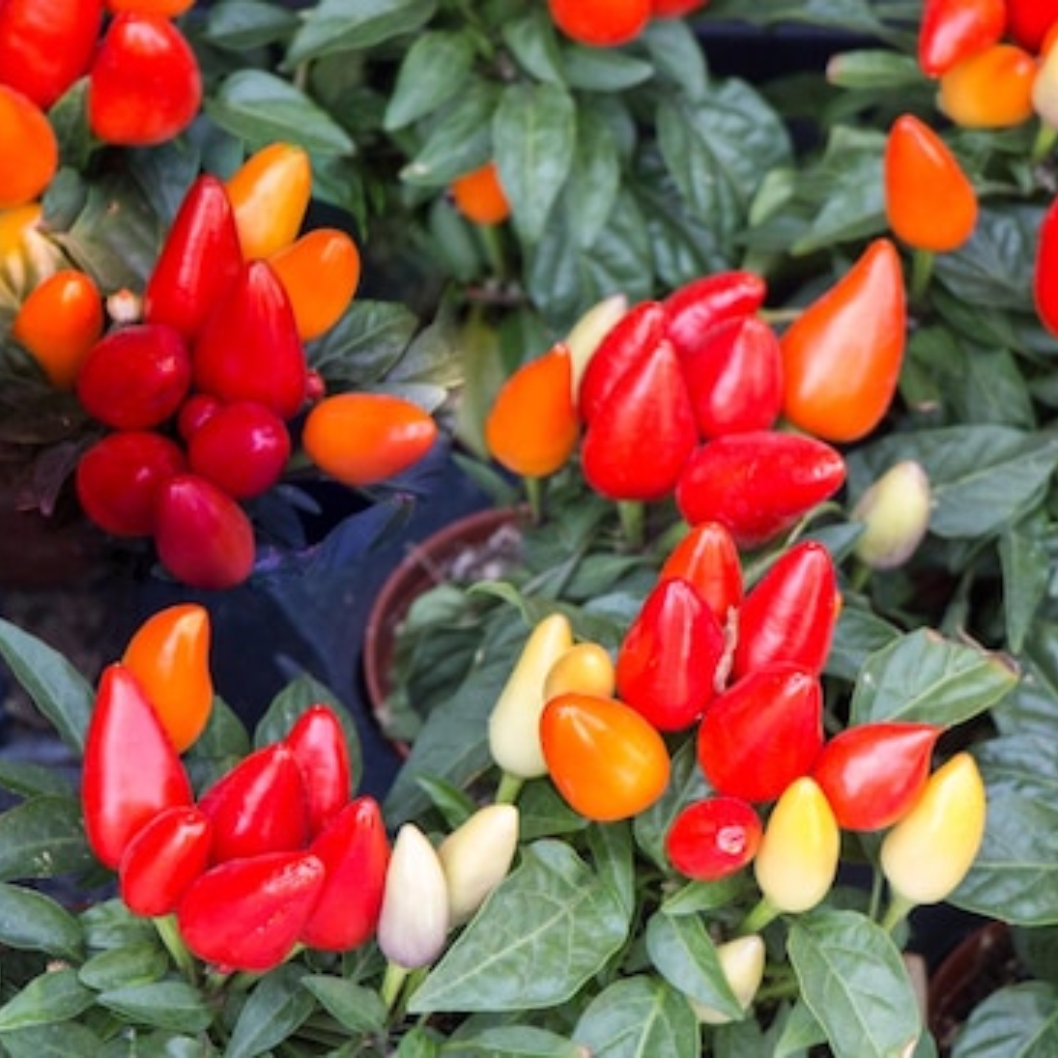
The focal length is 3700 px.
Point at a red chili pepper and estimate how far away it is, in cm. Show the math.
Pixel: (126, 766)
Edges: (114, 868), (128, 671)
Apparent size = √((128 − 114)² + (868 − 671)²) = 197 px
Actual size ≈ 3.0 cm
Depth = focal length × actual size / apparent size = 3700 × 3.0 / 197 = 56.3 cm
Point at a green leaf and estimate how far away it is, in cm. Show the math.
Pixel: (529, 940)
Edges: (421, 1013), (607, 885)
Apparent size = √((607 − 421)² + (1013 − 885)²) = 226 px
Actual size ≈ 3.5 cm
Depth = focal length × actual size / apparent size = 3700 × 3.5 / 226 = 57.3 cm
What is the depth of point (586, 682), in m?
0.585
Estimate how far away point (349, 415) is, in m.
0.655
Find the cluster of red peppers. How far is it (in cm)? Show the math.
Pixel: (740, 731)
Edges: (531, 639), (978, 842)
Apparent size = √((978 − 531)² + (842 − 639)²) = 491 px
Actual size ≈ 7.7 cm
Depth = focal length × actual size / apparent size = 3700 × 7.7 / 491 = 58.0 cm
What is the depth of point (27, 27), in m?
0.682
